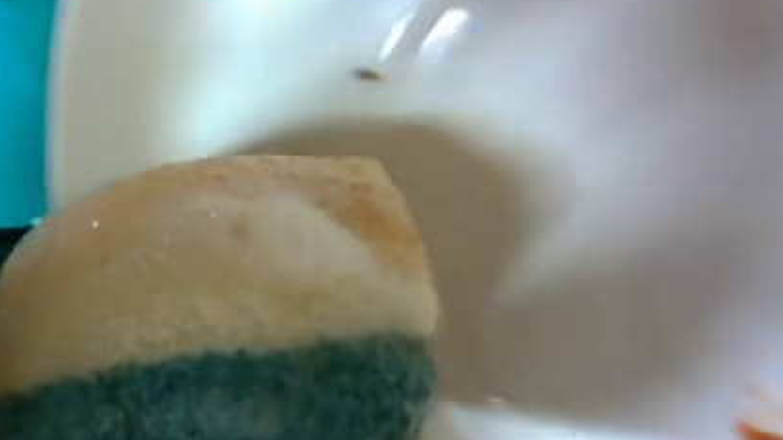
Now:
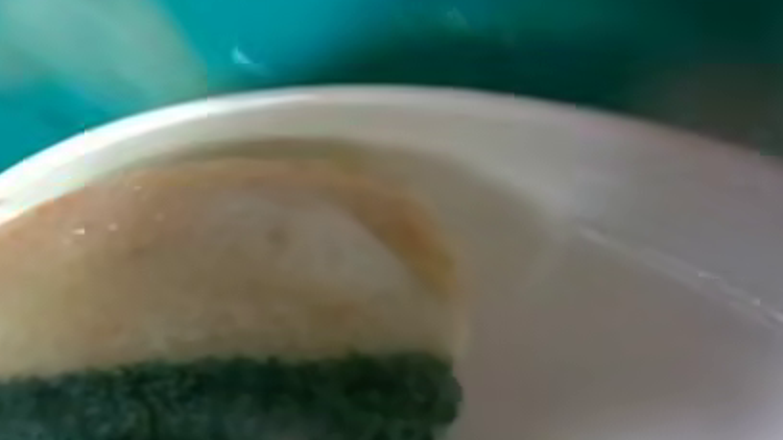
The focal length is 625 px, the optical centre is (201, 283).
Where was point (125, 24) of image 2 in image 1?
out of view
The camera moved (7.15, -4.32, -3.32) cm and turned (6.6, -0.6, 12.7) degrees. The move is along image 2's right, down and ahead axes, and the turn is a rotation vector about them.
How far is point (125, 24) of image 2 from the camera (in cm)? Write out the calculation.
Same point in image 1: out of view, so can't triangulate
Estimated depth: about 10.4 cm
